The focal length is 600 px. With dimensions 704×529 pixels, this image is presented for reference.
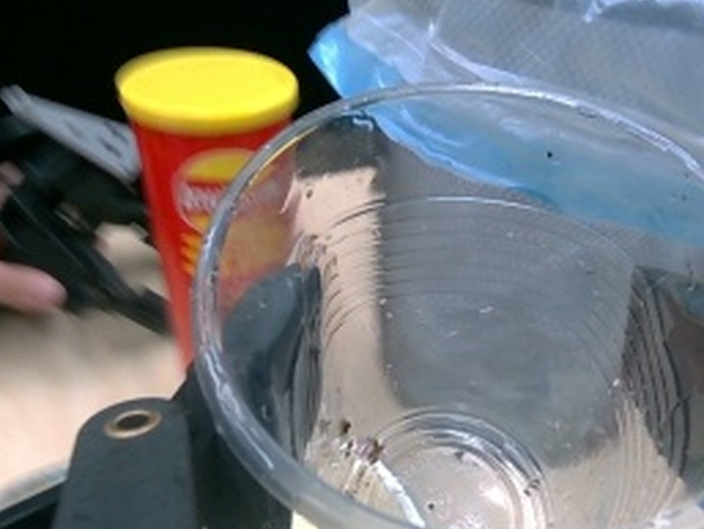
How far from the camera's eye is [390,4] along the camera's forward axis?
0.237m

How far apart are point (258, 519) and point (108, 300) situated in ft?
1.103

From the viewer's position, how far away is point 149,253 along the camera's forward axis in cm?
48.5

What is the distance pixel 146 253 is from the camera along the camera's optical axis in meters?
0.485

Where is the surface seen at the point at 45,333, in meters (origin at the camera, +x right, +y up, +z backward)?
(-0.202, -0.046, -0.420)

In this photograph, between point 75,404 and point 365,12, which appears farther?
point 75,404

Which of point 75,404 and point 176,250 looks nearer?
point 176,250

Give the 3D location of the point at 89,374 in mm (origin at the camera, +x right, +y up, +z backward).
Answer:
(-164, -69, -395)

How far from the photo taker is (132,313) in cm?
39.1

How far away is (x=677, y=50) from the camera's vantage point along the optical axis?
0.174 meters

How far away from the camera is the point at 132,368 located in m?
0.394

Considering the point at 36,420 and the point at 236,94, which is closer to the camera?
the point at 236,94

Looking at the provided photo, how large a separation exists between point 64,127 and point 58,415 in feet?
0.558

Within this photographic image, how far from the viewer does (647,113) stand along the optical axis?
18.6 cm

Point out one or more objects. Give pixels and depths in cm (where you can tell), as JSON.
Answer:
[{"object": "cup", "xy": [458, 269]}, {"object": "liner", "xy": [647, 64], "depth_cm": 17.8}]

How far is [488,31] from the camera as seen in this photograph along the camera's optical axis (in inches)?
7.77

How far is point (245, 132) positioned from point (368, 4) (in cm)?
7.5

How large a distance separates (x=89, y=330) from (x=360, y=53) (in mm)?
279
